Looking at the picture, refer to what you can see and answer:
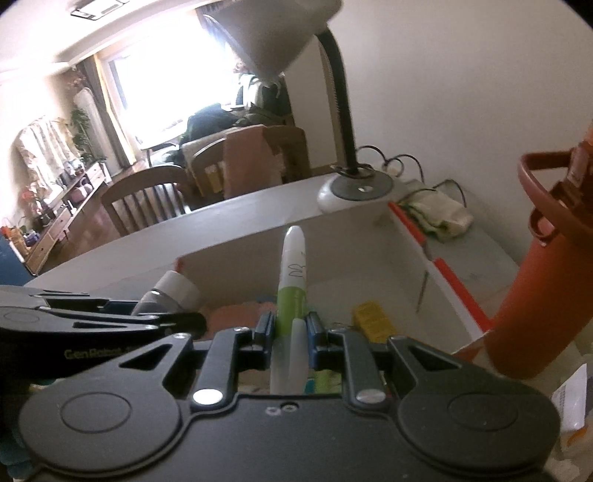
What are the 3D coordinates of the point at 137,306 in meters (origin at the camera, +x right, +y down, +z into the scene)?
(-0.106, 0.037, 0.166)

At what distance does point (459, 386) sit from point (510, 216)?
46.0cm

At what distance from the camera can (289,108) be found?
1794mm

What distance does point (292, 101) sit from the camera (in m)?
1.755

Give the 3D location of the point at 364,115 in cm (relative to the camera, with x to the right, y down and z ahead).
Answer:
(23.4, -44.4, 79.3)

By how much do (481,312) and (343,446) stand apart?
19.7 centimetres

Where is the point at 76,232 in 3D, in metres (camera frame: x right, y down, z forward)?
(-2.680, -0.256, 2.673)

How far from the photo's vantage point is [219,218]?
564mm

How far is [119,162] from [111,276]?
4.613 metres

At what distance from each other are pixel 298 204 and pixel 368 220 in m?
0.238

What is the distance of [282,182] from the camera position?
108.0cm

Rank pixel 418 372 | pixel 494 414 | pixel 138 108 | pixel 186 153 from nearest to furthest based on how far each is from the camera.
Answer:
pixel 494 414 → pixel 418 372 → pixel 186 153 → pixel 138 108

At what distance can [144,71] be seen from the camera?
330.0 centimetres

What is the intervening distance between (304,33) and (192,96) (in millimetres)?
4525

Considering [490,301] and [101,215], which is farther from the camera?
[101,215]

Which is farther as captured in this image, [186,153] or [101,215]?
[101,215]

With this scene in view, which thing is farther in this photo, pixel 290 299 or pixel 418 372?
pixel 290 299

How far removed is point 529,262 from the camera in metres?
0.169

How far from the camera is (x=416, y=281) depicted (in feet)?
0.935

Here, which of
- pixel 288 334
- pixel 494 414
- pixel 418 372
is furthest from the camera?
pixel 288 334

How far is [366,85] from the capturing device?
2.300ft

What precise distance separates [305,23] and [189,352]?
344 mm

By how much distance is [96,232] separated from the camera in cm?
266.0
